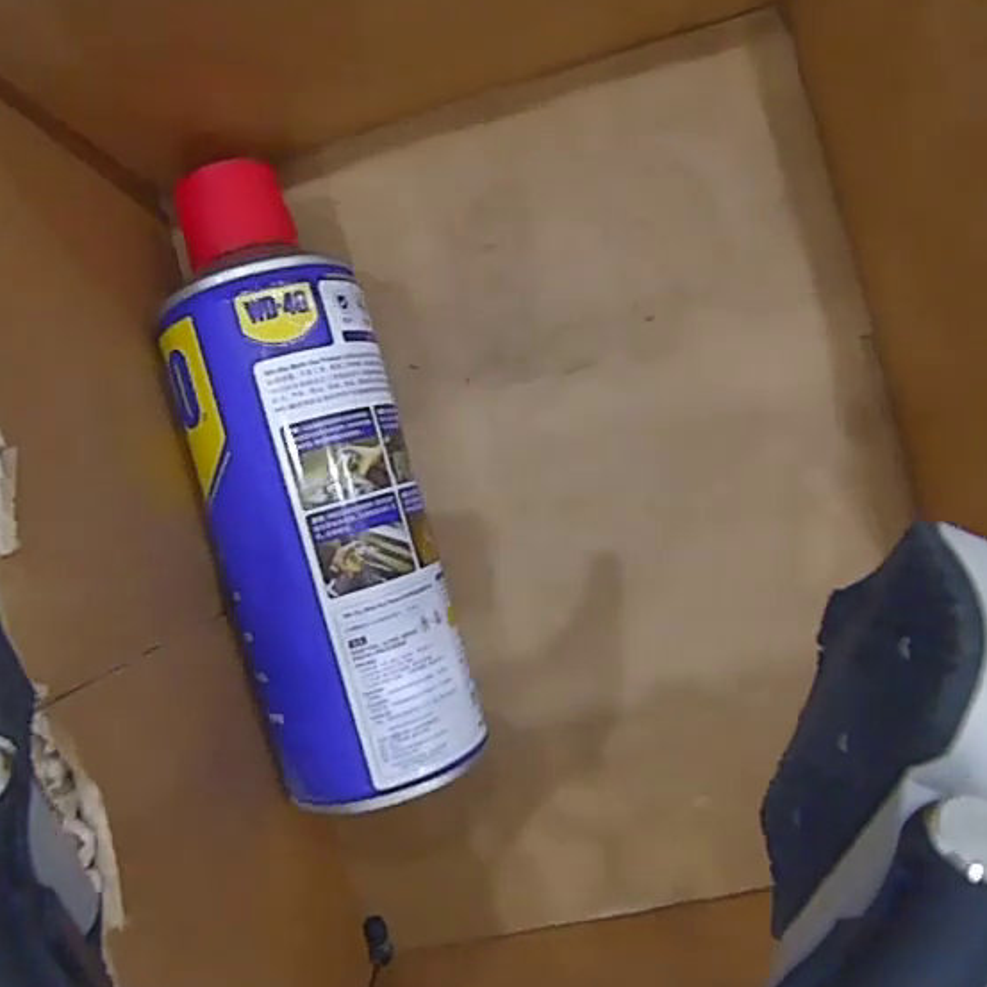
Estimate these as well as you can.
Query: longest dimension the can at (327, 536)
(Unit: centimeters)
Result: Roughly 19.2 cm.
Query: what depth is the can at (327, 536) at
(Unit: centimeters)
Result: 23.5 cm from the camera.
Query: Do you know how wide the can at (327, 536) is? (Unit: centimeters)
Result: I'd say 6.2 cm.
